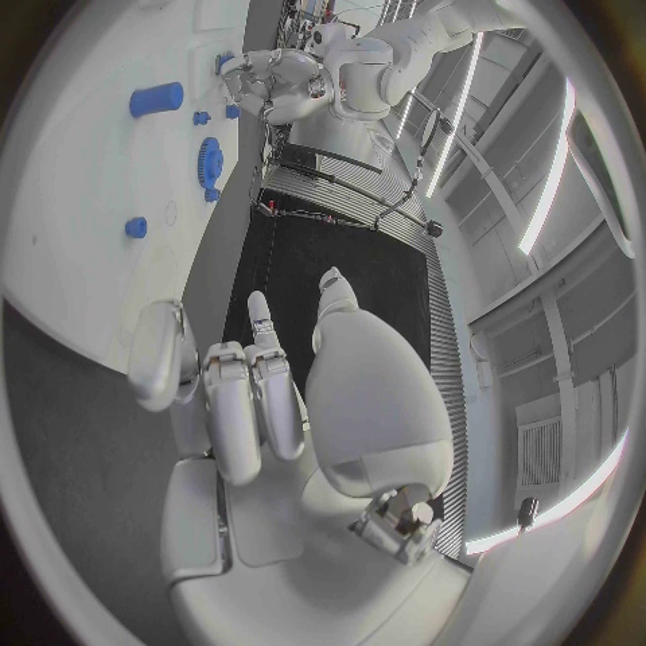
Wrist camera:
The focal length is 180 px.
- The surface at (460, 221): less than 1000 mm from camera?
= no
- What's the distance to the surface at (307, 230) from the camera position, in mm?
= 1055
- what depth is the surface at (323, 125) at
Report lengths in mm.
= 632
- The surface at (452, 205) or the surface at (368, 137), which one's closer?
= surface at (368, 137)
